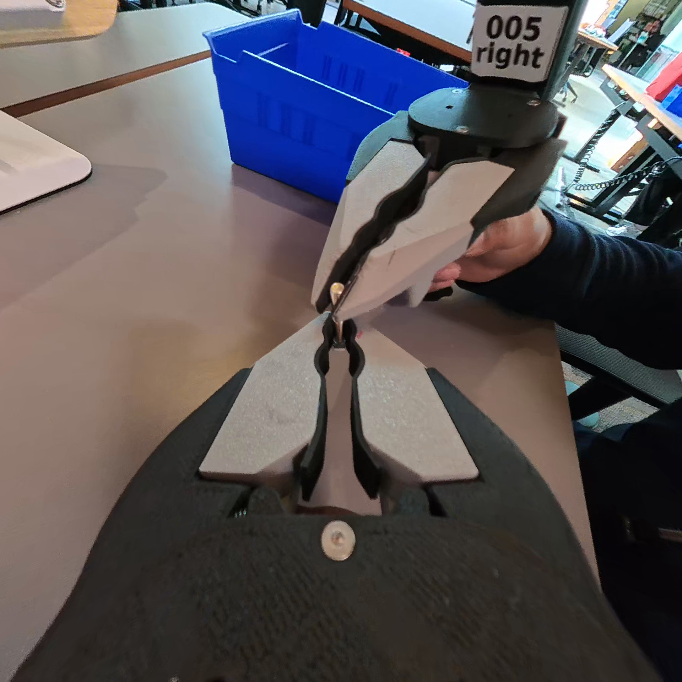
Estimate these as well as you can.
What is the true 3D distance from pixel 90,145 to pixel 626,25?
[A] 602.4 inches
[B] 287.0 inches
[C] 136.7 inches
B
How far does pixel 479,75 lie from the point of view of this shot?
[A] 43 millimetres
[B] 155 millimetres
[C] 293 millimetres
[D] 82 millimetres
B
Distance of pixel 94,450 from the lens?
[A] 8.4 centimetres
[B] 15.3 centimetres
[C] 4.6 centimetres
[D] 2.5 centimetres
B
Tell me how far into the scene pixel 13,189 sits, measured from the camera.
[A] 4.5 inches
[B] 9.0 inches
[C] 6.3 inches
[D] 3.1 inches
B
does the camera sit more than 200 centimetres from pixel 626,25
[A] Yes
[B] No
A
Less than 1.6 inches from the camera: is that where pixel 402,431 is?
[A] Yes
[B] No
B
